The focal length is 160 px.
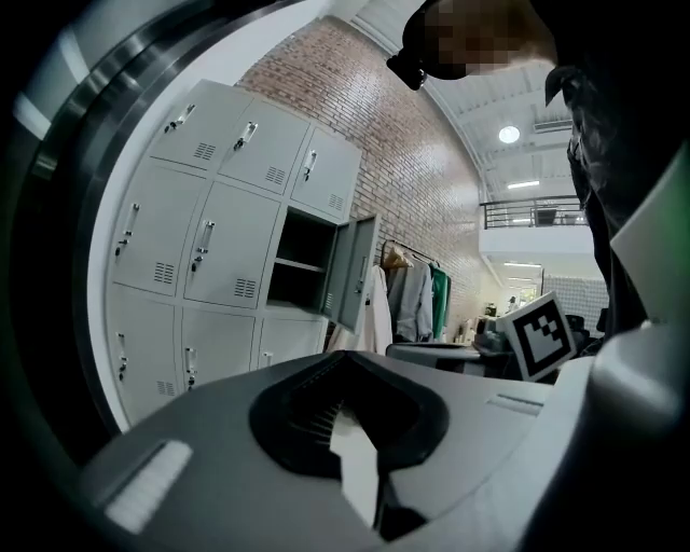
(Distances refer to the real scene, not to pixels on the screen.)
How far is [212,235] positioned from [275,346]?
0.48m

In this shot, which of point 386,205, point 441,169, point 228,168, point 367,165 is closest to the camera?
point 228,168

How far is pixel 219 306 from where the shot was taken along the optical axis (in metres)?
0.48

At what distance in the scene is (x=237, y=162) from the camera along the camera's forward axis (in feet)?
1.52

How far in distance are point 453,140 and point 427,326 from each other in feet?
13.74

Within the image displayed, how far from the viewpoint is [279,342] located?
62.0cm

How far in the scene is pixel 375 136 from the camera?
1376 mm

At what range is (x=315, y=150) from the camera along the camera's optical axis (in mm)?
632

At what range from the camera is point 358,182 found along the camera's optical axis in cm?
129.6

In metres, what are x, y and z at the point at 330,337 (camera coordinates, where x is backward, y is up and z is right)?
(-1.215, -0.500, -0.116)

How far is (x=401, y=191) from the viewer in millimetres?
1629

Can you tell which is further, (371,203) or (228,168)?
(371,203)

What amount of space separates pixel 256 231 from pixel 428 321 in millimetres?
1246

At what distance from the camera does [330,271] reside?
72.3 cm

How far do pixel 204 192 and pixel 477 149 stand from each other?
249.61 inches

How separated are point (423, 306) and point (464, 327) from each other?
3152 mm

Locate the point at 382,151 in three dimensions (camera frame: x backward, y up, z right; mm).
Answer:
(-1436, 1274, 382)

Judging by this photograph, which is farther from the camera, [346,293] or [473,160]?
[473,160]

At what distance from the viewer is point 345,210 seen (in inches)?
29.60

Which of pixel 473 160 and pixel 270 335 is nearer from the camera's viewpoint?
pixel 270 335

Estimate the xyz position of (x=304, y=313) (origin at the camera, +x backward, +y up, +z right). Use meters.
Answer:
(-0.675, -0.169, -0.174)

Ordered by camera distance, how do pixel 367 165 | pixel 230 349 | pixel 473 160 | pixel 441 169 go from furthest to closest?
pixel 473 160 > pixel 441 169 > pixel 367 165 > pixel 230 349

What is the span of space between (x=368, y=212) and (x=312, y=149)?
32.83 inches
